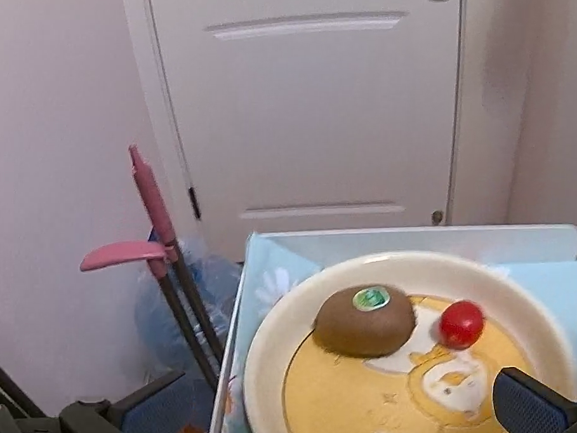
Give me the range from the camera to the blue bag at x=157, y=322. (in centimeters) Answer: roughly 89.8 centimeters
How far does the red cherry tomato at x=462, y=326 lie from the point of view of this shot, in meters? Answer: roughly 0.299 meters
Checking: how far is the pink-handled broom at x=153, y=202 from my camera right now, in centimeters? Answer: roughly 44.3 centimeters
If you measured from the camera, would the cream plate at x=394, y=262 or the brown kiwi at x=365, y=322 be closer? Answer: the brown kiwi
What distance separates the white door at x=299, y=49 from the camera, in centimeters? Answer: roughly 107.1 centimeters
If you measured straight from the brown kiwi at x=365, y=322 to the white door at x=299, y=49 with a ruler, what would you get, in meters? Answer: roughly 0.971 meters
